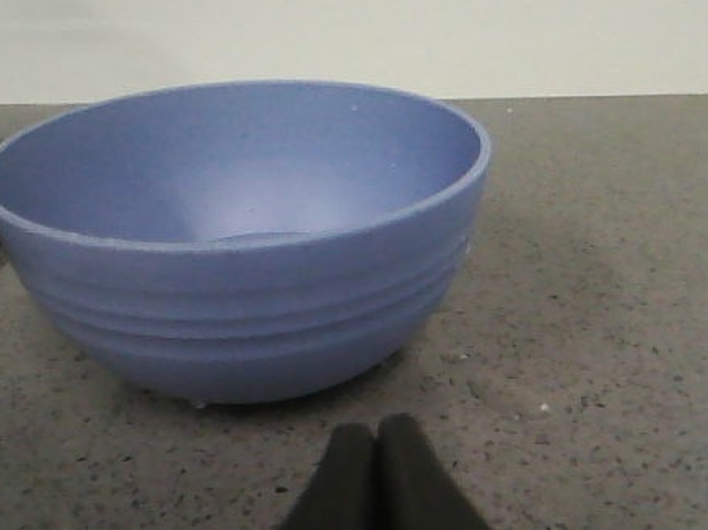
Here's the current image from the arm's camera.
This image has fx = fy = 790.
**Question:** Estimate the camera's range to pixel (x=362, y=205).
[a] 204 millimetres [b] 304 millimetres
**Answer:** b

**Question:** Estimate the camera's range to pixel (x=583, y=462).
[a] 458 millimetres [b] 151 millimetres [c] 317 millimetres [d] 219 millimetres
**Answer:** d

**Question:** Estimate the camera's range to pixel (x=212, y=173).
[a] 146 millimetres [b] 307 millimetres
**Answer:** b

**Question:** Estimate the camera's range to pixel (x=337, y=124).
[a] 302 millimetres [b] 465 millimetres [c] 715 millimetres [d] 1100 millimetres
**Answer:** a

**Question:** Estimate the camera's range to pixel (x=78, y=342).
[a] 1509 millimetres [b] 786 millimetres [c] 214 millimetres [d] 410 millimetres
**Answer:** c

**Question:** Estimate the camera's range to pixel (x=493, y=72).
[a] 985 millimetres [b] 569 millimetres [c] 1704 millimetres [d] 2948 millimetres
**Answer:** b

